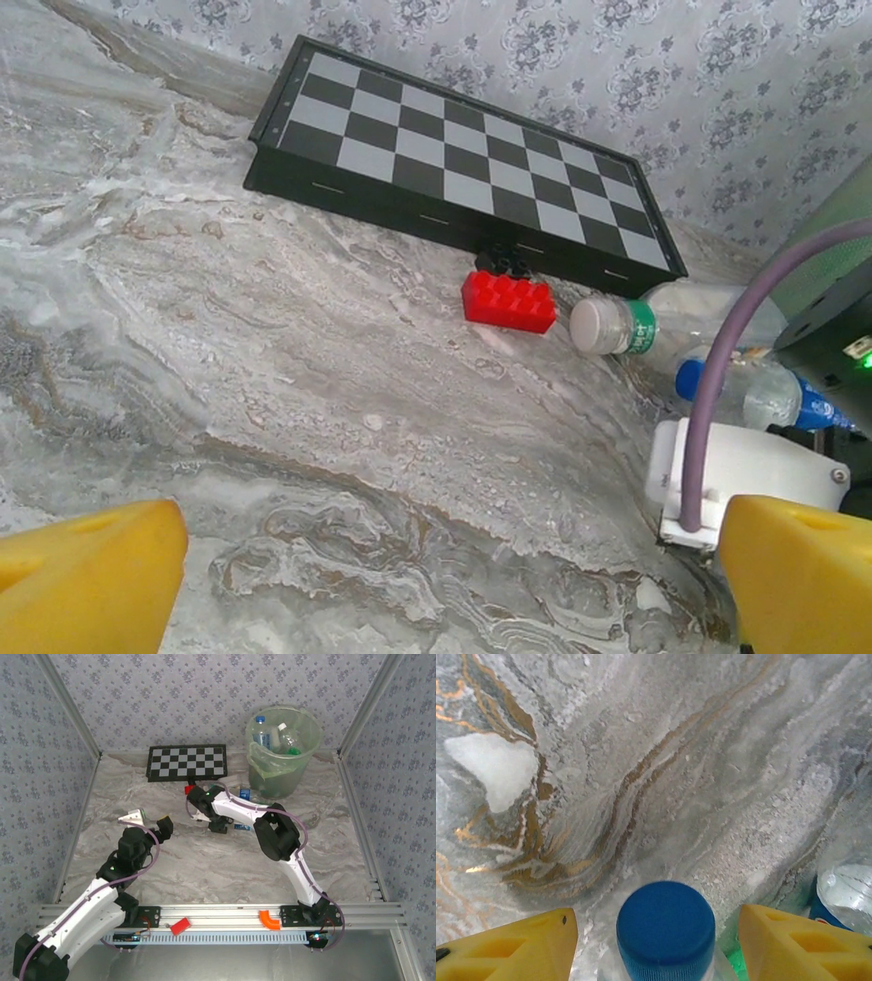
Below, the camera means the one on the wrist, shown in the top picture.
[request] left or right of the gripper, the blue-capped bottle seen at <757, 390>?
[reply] Right.
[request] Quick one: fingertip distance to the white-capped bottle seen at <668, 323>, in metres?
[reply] It measures 0.335m.
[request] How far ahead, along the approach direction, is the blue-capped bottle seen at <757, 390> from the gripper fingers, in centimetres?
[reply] 25.3cm forward.
